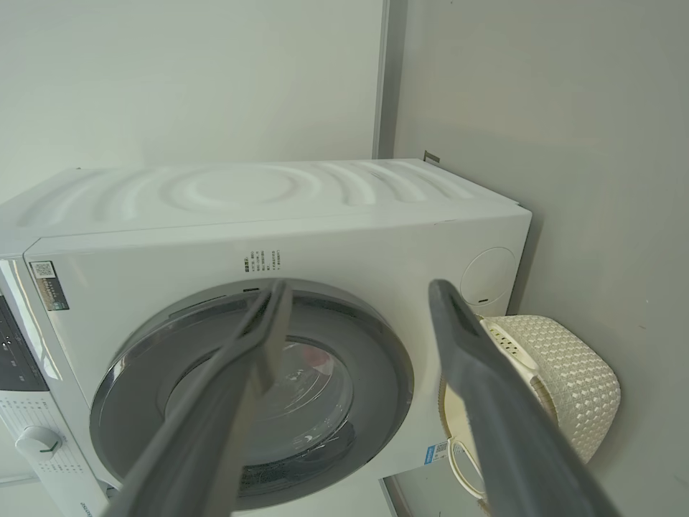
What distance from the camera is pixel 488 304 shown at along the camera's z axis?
0.52m

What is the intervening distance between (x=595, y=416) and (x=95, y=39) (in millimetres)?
1042

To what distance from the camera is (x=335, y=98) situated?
867 mm

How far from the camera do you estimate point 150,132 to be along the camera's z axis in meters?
0.81

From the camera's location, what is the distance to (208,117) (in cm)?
82.5

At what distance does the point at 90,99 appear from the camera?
750 mm

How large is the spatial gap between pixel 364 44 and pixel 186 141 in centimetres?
47.8

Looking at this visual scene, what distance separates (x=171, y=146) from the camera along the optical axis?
32.94 inches

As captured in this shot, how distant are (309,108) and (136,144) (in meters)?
0.42

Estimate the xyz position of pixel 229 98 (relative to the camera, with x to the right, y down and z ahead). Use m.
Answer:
(-0.270, -0.374, 0.820)

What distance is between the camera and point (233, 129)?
849 mm

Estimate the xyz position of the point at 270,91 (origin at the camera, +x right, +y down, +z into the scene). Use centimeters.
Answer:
(-17.5, -39.6, 83.2)

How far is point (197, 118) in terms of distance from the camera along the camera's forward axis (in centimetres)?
82.0

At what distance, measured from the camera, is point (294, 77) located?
0.82m

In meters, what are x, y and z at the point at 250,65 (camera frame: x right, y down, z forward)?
(-0.213, -0.439, 0.795)
